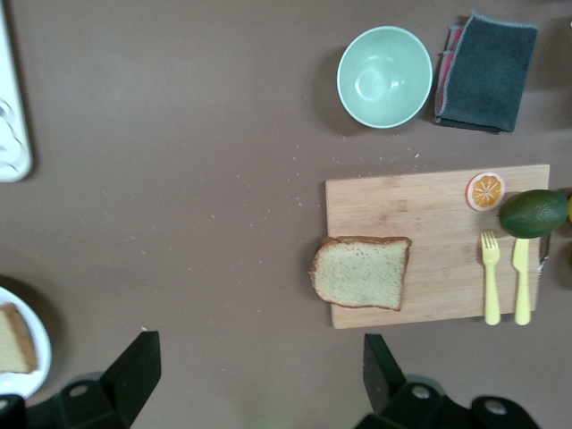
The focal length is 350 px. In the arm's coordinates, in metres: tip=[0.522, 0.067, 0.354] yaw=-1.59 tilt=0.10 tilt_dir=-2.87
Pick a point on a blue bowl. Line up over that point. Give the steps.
Blue bowl: pixel (386, 69)
Going straight down, the gripper lands at: (271, 205)
Gap right in the picture: about 0.157 m
Gap up in the picture: about 0.187 m
Picture right, in the arm's axes = (cos(yaw), sin(yaw)) = (cos(-1.59), sin(-1.59)) = (-0.019, -1.000)
Picture up, in the arm's axes = (-sin(yaw), cos(yaw)) = (1.000, -0.019)
Move = gap right * picture right + gap up * picture up = 0.157 * (-0.019, -1.000) + 0.187 * (1.000, -0.019) = (0.184, -0.161) m
Goal = tip + move = (0.522, 0.067) + (0.184, -0.161) = (0.706, -0.094) m
Distance to move = sqrt(0.184^2 + (-0.161)^2) = 0.244 m
Lined up before the move (within 0.02 m)? 0.244 >= 0.02, so no
